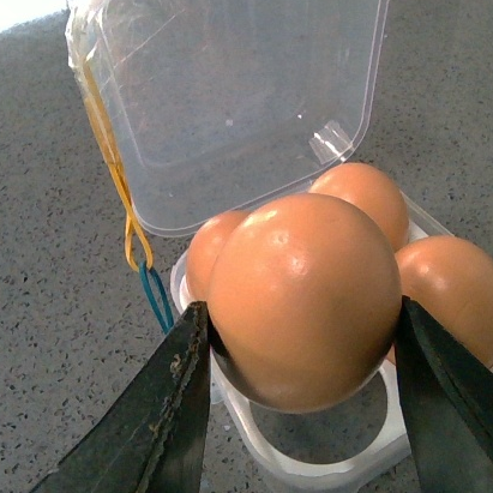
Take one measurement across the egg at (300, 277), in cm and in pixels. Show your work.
True size: about 4.3 cm
Edge pixels: (287, 197), (323, 408)
Size in the image = sqrt((323 - 287)^2 + (408 - 197)^2) = 214 px
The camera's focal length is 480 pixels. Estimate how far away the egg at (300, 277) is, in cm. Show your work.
Distance from the camera = focal length * true size / size in the image = 480 * 4.3 / 214 = 9.6 cm
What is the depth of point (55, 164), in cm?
30.5
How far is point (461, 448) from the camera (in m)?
0.070
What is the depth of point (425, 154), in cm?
26.8
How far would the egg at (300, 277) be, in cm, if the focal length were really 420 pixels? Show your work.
Distance from the camera = focal length * true size / size in the image = 420 * 4.3 / 214 = 8.4 cm
